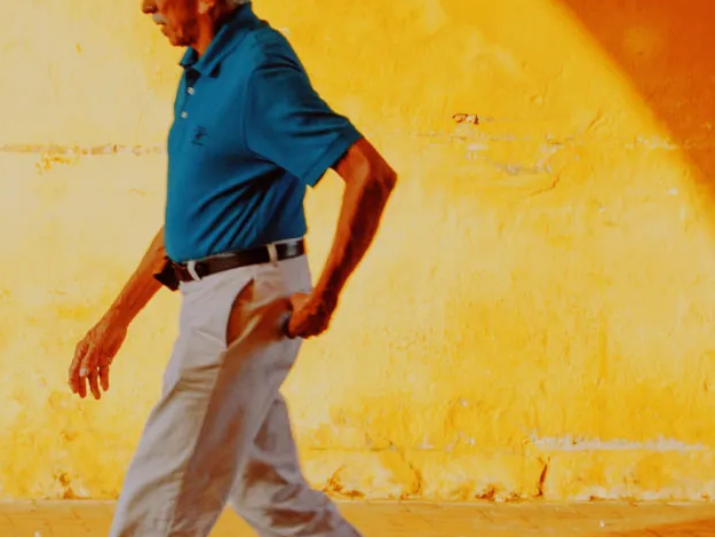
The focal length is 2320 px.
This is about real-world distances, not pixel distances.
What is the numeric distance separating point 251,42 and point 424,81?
3671mm

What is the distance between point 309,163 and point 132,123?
368cm

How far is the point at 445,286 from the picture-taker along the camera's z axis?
8.98 meters

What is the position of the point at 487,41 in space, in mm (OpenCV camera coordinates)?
(496, -868, 8952)

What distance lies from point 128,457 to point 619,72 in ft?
7.87

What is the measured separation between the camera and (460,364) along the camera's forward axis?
8996mm

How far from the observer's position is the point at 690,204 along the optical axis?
9.15 meters

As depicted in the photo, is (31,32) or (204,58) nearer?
(204,58)

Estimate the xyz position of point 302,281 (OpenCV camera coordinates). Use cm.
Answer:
(-13, 3, 538)

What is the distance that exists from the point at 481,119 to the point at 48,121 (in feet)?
5.46

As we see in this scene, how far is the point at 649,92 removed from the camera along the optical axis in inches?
358

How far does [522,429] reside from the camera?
9.05 metres

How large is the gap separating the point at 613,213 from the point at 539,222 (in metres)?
0.30

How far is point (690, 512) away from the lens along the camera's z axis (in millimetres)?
9007

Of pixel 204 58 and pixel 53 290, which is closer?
pixel 204 58

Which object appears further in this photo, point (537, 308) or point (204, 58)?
point (537, 308)

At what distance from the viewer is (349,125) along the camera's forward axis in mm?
4982

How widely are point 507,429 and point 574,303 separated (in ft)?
1.81

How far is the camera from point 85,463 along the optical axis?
868 centimetres

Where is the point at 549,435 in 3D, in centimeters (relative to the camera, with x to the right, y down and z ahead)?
(74, 65, 908)

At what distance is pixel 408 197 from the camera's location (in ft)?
29.3
